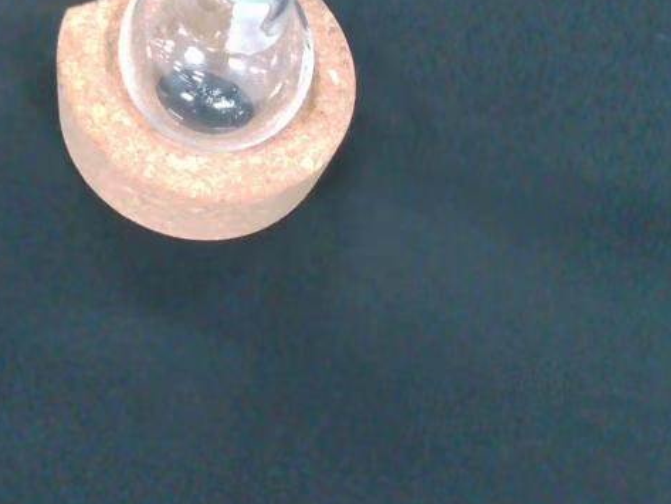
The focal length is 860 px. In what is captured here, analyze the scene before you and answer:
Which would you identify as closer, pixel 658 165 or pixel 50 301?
pixel 50 301

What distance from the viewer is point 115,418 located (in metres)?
0.22

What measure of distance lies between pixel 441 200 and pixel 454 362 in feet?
0.17

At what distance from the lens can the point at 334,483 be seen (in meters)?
0.23

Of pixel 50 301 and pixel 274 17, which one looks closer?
pixel 274 17

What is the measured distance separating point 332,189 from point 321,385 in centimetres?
5.9

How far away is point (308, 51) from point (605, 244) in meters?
0.12

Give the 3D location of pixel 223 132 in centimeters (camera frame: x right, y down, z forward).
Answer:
(-2.8, -3.0, 21.9)

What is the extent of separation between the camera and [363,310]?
0.25 m

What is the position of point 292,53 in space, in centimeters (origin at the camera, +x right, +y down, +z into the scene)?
(-1.1, -5.0, 21.9)

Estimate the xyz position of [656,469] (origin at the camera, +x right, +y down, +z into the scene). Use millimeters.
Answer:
(93, 63, 258)

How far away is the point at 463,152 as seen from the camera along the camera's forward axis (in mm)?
274

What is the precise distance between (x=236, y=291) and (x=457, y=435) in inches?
2.89

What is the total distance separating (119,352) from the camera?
22.5 cm

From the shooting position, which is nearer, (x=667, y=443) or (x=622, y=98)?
(x=667, y=443)

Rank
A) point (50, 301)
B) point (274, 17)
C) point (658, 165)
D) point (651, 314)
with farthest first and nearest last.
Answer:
point (658, 165) → point (651, 314) → point (50, 301) → point (274, 17)

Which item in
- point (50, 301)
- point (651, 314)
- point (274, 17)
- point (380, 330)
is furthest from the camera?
point (651, 314)

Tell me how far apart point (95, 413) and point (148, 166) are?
0.06 m

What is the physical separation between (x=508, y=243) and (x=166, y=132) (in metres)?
0.11

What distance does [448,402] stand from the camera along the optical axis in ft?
0.81

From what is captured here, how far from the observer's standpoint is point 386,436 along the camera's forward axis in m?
0.24

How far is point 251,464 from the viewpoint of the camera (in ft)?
0.74

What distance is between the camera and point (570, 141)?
0.944 feet
